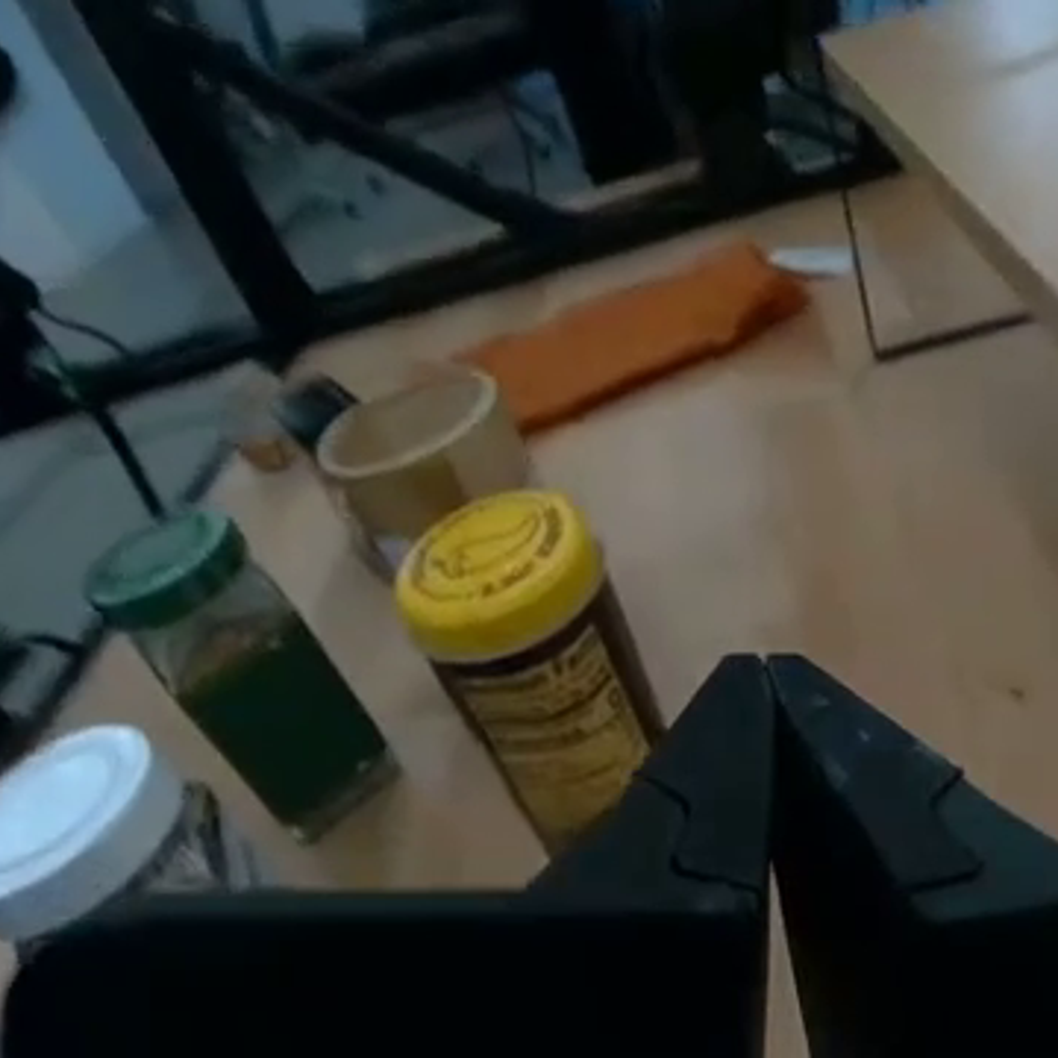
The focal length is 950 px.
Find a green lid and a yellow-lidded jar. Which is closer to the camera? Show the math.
Green lid: at (174, 562), depth ≈ 26.7 cm
Yellow-lidded jar: at (501, 589), depth ≈ 21.2 cm
Compare the depths: 21.2 < 26.7
Closer: yellow-lidded jar
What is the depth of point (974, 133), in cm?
25.2
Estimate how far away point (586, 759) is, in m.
0.239
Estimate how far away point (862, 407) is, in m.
0.437
